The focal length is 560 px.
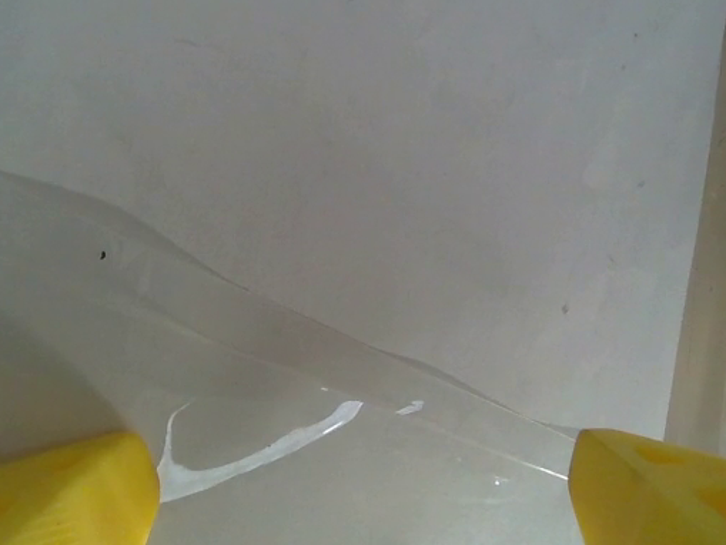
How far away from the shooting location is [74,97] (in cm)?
7.2

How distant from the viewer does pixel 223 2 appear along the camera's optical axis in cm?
7.9

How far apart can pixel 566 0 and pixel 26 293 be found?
0.112 meters

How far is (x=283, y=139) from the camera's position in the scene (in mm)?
88

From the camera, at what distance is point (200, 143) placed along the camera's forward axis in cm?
8.2

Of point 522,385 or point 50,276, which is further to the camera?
point 522,385

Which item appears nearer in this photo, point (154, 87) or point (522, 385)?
point (154, 87)

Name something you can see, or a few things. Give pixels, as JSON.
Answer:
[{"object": "clear plastic film", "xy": [315, 478]}]

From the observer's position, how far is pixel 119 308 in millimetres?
81

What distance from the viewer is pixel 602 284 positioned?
139mm

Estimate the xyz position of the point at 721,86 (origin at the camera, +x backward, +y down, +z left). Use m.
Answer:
(-0.148, -0.049, -0.095)

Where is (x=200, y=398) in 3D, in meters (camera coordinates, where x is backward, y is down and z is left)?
(-0.091, 0.020, 0.026)

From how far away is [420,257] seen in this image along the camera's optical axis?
0.107m

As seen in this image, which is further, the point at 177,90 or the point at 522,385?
the point at 522,385

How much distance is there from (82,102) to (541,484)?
0.132m

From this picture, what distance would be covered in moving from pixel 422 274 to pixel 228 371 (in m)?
0.041

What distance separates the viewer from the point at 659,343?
0.158 meters

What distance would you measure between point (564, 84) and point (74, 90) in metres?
0.094
